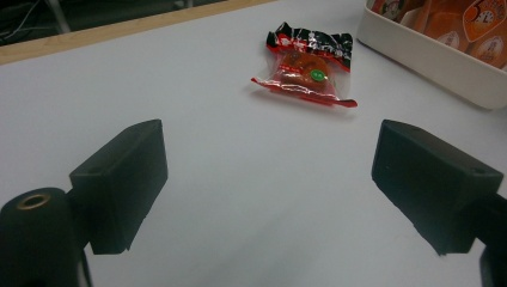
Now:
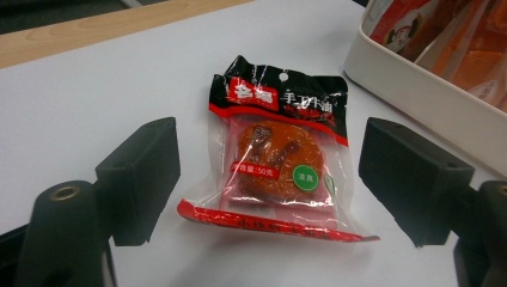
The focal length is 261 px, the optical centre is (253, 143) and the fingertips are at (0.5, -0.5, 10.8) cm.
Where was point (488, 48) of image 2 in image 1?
[449, 10]
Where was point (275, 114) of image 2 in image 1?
[304, 51]
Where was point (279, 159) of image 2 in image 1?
[303, 65]
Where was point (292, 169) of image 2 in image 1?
[310, 71]
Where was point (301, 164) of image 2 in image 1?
[316, 69]
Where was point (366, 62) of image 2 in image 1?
[369, 27]
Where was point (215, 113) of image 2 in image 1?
[269, 49]
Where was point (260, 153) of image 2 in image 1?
[293, 62]
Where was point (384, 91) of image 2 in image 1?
[382, 47]
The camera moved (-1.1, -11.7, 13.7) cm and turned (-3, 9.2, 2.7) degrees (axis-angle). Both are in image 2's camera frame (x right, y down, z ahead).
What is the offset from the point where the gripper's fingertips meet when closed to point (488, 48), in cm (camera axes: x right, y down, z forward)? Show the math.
Same point in image 1: (449, 10)
Lens distortion: small
Corrected for the turn = (449, 10) rotated by (3, -9.2, -2.7) degrees = (388, -1)
Parallax in x = 388 - 488 = -100 px
Pixels from centre = 388 - 253 = 135 px
Depth = (focal length * move right - pixels from centre * move ahead) / parallax = (261 * (-1.1) - 135 * 13.7) / (-100) = (-287.1 - 1849.5) / (-100) = -2136.6 / (-100) = 21.4 cm
Right of the camera: about 19.5 cm
Down from the camera: about -7.9 cm
From the fingertips = (right, down, depth) - fingertips = (19.5, -7.9, 21.4) - (0.5, -0.5, 10.8) = (19.0, -7.4, 10.6) cm
Between the fingers? no
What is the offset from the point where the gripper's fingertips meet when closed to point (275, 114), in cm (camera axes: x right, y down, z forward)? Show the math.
Same point in image 1: (304, 51)
Lens distortion: small
Corrected for the turn = (304, 51) rotated by (3, -9.2, -2.7) degrees = (257, 36)
Parallax in y = 36 - 114 = -78 px
Pixels from centre = 36 - 143 = -107 px
Depth = (focal length * move down - pixels from centre * move ahead) / parallax = (261 * (-11.7) - (-107) * 13.7) / (-78) = (-3053.7 - (-1465.9)) / (-78) = -1587.8 / (-78) = 20.4 cm
Right of the camera = (x - centre x) * depth / focal length = (275 - 253) * 20.4 / 261 = 1.7 cm
Down from the camera = (y - centre y) * depth / focal length = (114 - 143) * 20.4 / 261 = -2.3 cm
From the fingertips = (right, down, depth) - fingertips = (1.7, -2.3, 20.4) - (0.5, -0.5, 10.8) = (1.2, -1.8, 9.6) cm
Between the fingers? no
